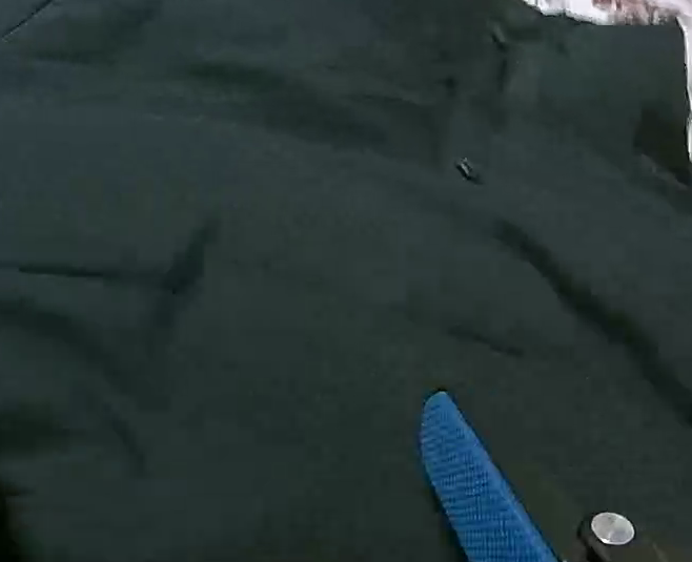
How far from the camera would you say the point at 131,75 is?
21.5 centimetres
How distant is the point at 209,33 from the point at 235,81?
2.7 centimetres
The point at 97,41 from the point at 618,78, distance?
26.1 centimetres
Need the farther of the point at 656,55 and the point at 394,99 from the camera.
the point at 656,55
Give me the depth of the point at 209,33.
24.0 centimetres
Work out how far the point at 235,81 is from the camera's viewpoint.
23.3 centimetres
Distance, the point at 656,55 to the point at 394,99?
17.3 centimetres
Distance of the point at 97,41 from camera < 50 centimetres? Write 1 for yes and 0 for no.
1
